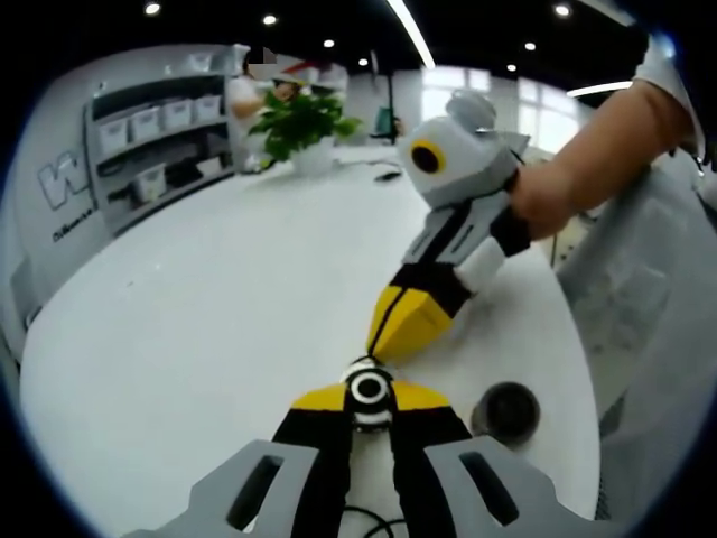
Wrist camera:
**Question:** farther from camera: pixel (x=445, y=339) or the small metal wheel at (x=370, y=385)?
**Answer:** Pixel (x=445, y=339)

**Question:** Pixel (x=435, y=257) is further than pixel (x=468, y=156) by how much? Give it in mm. Say it as you would aloud.
**Answer:** Thirty-seven millimetres

**Question:** Measure the small metal wheel at (x=370, y=385) to pixel (x=357, y=124), straight line. Give it in mm. Say it as you would aloud.
**Answer:** Seven hundred forty-four millimetres

**Question:** Quick one: depth of pixel (x=214, y=352)? Give it in mm. Say it as you would aloud.
**Answer:** One hundred sixty millimetres

**Question:** Which has the larger distance to the camera, pixel (x=511, y=280) or pixel (x=255, y=343)?
**Answer:** Pixel (x=511, y=280)

**Question:** What distance is there between pixel (x=511, y=280) and pixel (x=435, y=257)? Give it in mm. Say it as you would aloud.
**Answer:** One hundred twenty-two millimetres

